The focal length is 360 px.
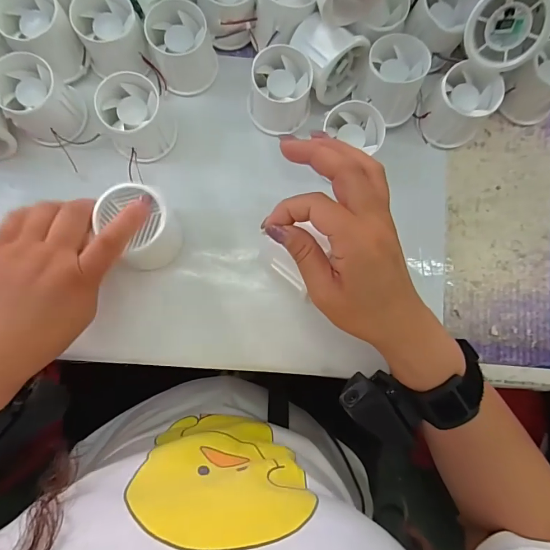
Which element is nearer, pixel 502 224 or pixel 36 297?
pixel 36 297

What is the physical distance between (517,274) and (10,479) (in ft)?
1.737

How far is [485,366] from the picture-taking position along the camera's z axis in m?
0.331

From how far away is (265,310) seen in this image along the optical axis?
12.85 inches

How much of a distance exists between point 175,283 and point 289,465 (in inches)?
6.95

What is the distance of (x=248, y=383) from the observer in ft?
1.354

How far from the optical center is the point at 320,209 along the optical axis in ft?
0.729

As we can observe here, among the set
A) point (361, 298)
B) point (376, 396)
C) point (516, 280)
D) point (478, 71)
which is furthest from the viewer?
point (516, 280)

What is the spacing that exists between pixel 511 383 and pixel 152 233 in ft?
1.117

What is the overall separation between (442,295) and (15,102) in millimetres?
401

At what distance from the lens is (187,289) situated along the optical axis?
326 mm

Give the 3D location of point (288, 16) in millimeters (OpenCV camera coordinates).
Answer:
(11, -215, 303)

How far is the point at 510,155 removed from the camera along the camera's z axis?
13.82 inches

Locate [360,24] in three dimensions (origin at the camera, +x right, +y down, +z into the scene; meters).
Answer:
(0.072, -0.212, 0.309)

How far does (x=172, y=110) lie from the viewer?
33.8cm

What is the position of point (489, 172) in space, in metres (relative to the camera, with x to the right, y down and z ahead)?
(0.205, -0.098, 0.348)

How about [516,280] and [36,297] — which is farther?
[516,280]

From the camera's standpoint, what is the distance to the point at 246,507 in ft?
0.694

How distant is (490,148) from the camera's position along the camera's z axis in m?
0.351

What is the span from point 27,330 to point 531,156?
450mm

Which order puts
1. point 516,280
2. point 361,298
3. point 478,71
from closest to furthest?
point 361,298
point 478,71
point 516,280

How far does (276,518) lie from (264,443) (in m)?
0.103

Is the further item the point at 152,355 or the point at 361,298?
the point at 152,355
